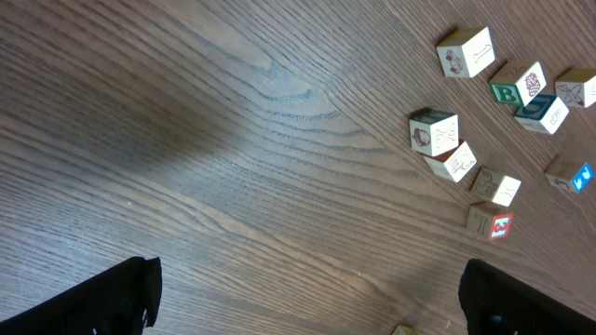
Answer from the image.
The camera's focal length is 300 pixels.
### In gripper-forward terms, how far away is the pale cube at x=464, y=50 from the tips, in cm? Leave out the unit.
18.9

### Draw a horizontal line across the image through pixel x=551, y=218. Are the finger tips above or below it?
below

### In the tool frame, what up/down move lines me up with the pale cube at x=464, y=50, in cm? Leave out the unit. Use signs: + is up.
5.1

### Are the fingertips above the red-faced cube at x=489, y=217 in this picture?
no

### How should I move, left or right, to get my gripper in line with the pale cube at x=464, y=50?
right

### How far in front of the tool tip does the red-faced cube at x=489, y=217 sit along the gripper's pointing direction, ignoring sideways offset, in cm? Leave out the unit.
20.2

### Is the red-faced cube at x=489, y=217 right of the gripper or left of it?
right

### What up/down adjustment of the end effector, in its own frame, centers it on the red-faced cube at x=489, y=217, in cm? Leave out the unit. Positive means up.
-12.0

